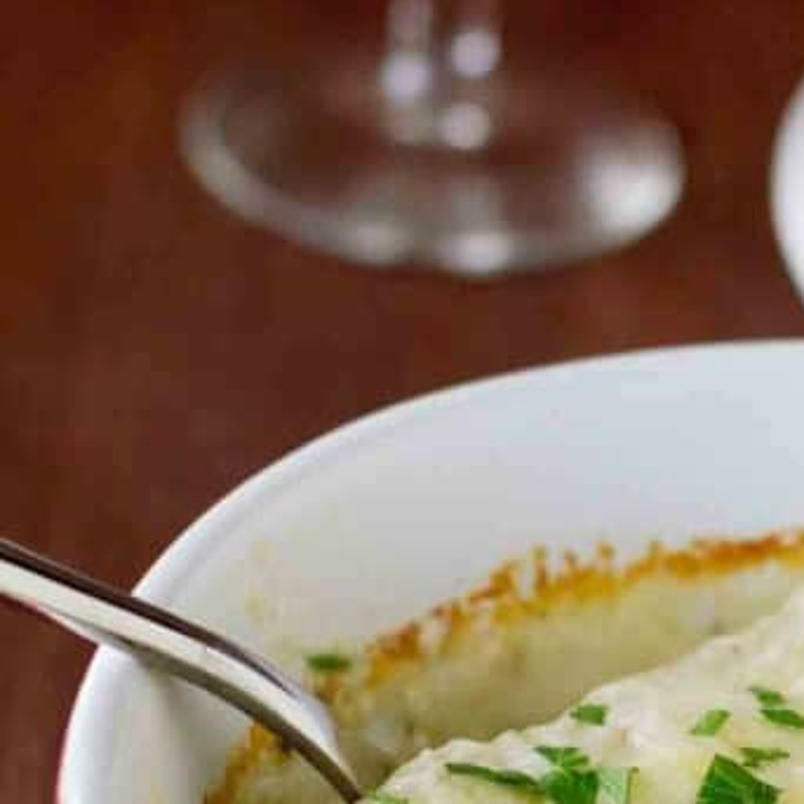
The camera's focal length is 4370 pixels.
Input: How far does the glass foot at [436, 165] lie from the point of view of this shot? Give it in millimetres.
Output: 609 millimetres
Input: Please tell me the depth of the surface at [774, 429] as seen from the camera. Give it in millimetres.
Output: 443 millimetres
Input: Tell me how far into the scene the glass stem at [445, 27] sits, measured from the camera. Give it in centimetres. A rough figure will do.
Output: 64 centimetres
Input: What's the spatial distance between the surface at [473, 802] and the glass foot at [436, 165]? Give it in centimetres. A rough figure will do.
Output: 24 centimetres
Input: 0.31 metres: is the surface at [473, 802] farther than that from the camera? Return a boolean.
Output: true
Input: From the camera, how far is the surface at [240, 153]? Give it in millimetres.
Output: 592 millimetres
